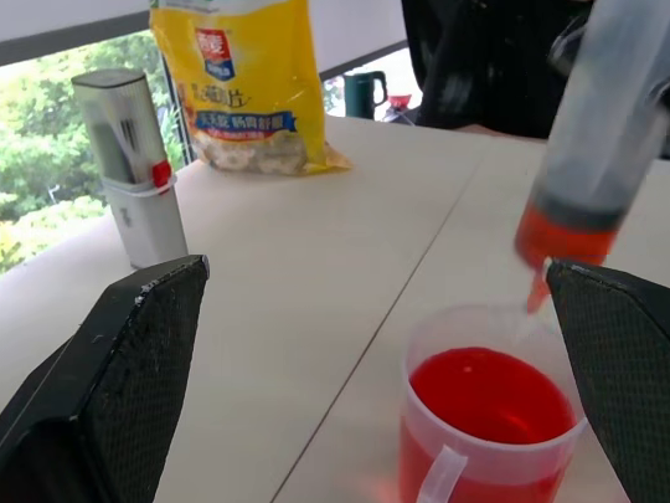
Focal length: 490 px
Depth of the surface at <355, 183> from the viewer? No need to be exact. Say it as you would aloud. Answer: twenty-four inches
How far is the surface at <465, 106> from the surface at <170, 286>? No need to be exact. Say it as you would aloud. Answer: thirty-six inches
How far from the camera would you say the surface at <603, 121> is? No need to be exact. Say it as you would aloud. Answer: six inches
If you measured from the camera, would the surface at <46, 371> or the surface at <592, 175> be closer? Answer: the surface at <46, 371>
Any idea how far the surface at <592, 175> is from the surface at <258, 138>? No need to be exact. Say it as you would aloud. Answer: eighteen inches
